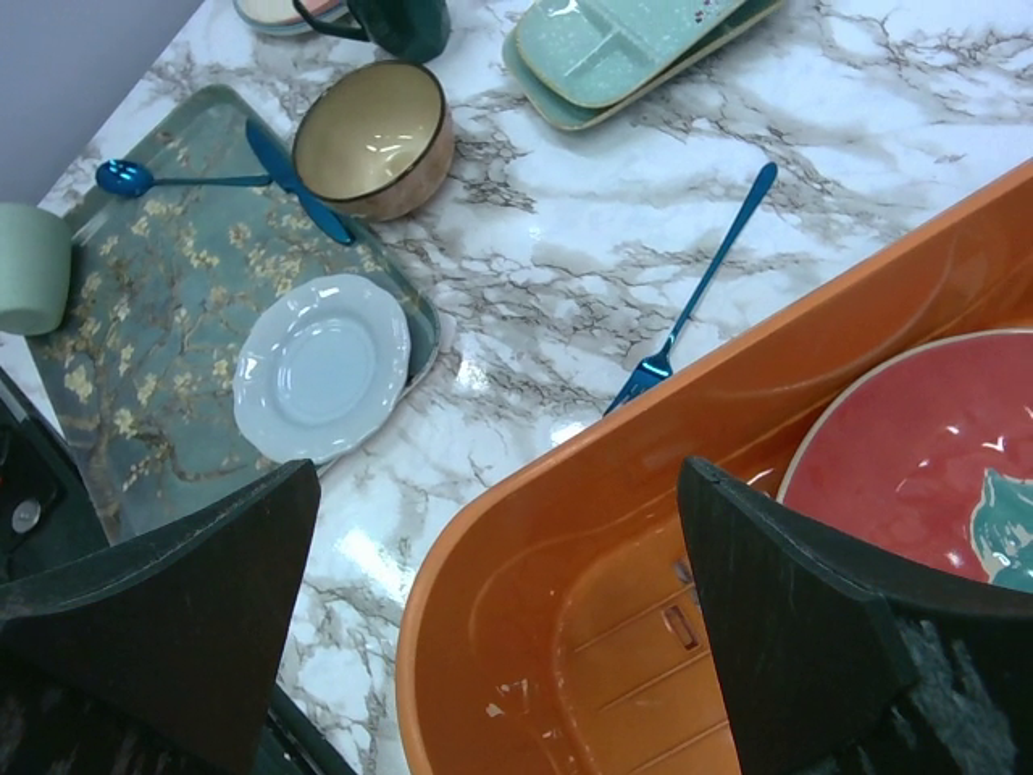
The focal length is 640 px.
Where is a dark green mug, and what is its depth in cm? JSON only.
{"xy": [410, 31], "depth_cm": 52.3}
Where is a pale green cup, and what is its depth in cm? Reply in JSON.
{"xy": [34, 234], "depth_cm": 58.9}
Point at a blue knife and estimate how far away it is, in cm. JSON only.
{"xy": [263, 144], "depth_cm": 59.5}
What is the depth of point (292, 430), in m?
0.46
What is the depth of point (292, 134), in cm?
60.0
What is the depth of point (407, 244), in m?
0.51
